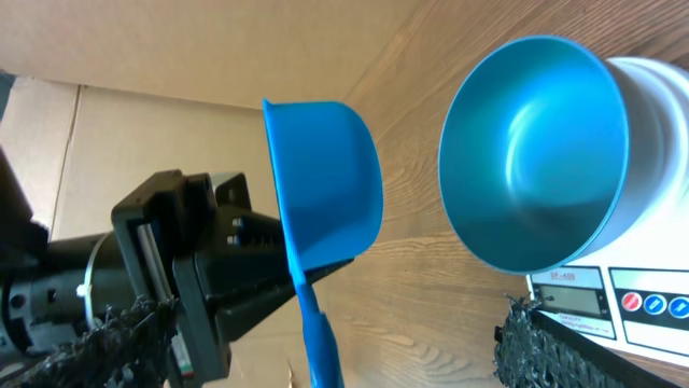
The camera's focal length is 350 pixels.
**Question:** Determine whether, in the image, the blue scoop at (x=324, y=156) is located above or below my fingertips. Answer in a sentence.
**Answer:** In the image, the blue scoop at (x=324, y=156) is above the fingertips.

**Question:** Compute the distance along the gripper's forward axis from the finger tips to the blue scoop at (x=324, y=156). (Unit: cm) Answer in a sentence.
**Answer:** Depth-wise, along the approach, the blue scoop at (x=324, y=156) lies in front of the fingers by 6.0 centimetres.

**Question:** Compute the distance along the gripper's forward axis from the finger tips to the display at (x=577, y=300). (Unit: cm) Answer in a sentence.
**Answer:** Depth-wise, along the approach, the display at (x=577, y=300) lies in front of the fingers by 15.2 centimetres.

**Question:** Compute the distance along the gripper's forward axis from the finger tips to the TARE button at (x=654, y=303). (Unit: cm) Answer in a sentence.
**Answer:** Depth-wise, along the approach, the TARE button at (x=654, y=303) lies in front of the fingers by 11.3 centimetres.

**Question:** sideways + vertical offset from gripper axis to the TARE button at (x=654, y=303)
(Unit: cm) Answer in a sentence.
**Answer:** The alignment correction needed for the TARE button at (x=654, y=303) in the tool frame is 21.2 centimetres to the right and 9.6 centimetres down.

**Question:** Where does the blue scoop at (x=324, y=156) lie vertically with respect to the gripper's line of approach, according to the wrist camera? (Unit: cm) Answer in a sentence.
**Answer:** In gripper coordinates, the vertical delta from the gripper's pointing axis to the blue scoop at (x=324, y=156) is 2.6 centimetres up.

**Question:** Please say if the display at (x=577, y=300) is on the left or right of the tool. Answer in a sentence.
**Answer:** The display at (x=577, y=300) lies to the gripper's right.

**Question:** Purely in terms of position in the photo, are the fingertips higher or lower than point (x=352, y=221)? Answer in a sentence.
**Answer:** The fingertips are lower in the photo.

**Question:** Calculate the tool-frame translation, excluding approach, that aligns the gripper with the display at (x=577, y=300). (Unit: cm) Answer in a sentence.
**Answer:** The in-plane displacement from the gripper axis to the display at (x=577, y=300) amounts to 19.4 centimetres to the right and 12.8 centimetres down.

